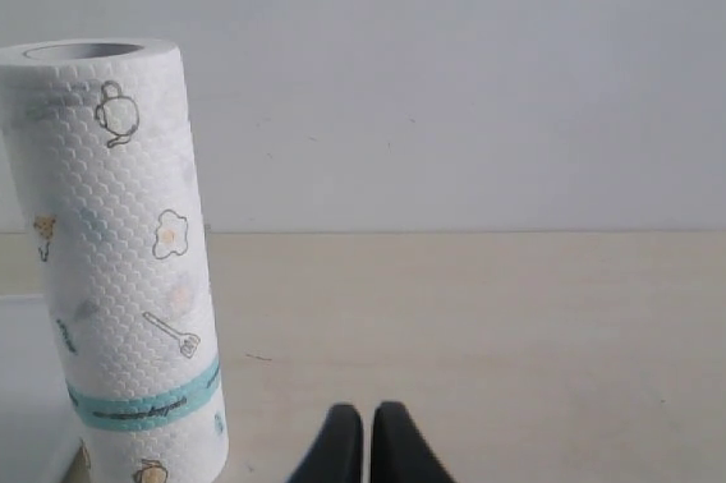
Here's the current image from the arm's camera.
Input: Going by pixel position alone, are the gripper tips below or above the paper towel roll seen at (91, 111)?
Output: below
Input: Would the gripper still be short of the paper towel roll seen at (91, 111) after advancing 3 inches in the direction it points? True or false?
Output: true
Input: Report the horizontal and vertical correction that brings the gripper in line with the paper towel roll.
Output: left 4.5 inches / up 1.8 inches
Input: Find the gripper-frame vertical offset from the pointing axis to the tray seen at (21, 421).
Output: down 6.7 inches
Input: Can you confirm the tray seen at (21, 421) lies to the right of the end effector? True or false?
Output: false
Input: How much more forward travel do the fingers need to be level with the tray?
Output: roughly 10.8 inches
